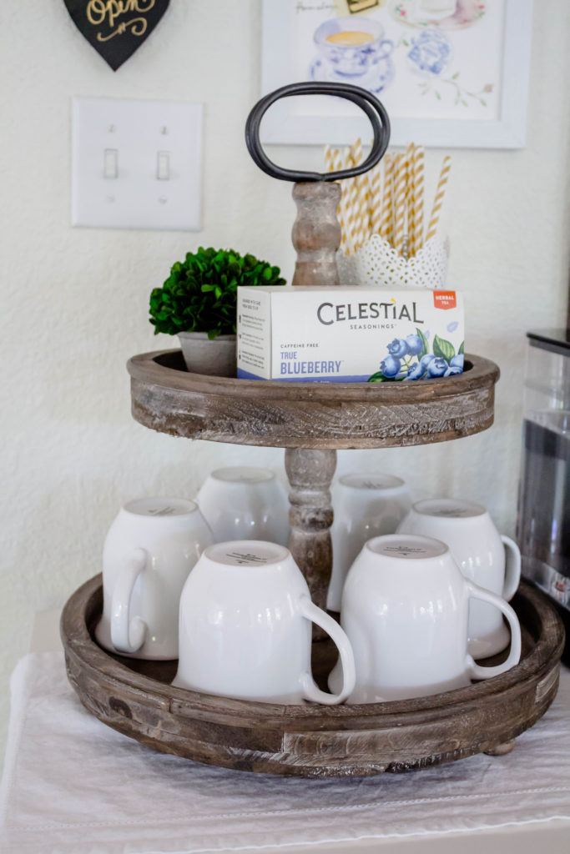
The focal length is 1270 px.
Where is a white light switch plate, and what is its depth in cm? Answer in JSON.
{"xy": [136, 164], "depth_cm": 108.2}
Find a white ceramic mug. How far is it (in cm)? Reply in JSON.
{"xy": [413, 620], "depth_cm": 84.3}
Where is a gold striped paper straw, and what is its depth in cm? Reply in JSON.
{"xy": [411, 200], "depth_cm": 98.8}
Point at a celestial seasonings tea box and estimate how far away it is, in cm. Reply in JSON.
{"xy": [349, 334], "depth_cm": 84.0}
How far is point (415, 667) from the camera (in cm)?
85.0
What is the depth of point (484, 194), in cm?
113.6
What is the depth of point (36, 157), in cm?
107.5
